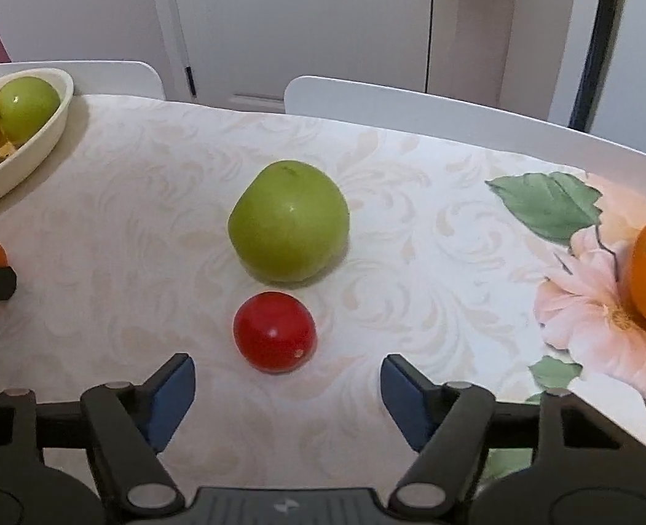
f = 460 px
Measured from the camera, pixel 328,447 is 6.4 in away.
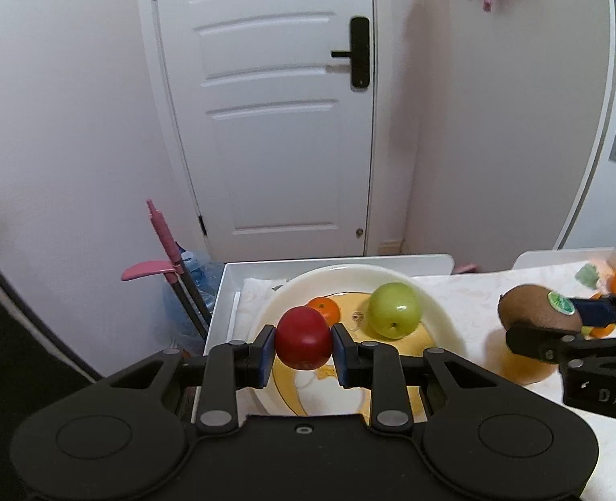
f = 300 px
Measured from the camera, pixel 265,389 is 8.8 in away.
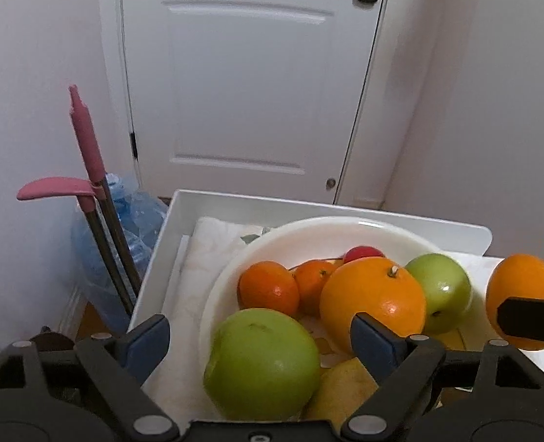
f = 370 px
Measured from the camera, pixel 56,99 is 30.2 in away.
